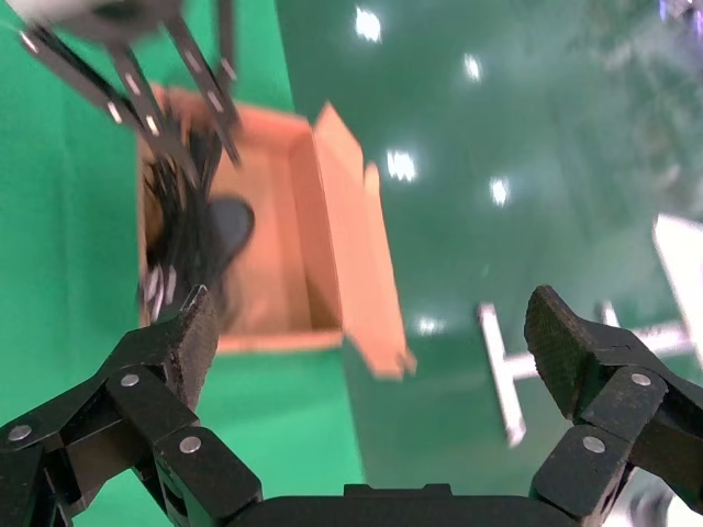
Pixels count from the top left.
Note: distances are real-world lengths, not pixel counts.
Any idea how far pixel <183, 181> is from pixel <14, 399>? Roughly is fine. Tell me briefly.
9 inches or so.
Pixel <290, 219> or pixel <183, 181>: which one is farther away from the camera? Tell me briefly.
Farther: pixel <290, 219>
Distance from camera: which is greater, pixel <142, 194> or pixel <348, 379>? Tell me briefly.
Farther: pixel <348, 379>
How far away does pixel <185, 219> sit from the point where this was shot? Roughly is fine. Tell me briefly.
17 inches or so.
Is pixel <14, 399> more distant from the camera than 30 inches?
no
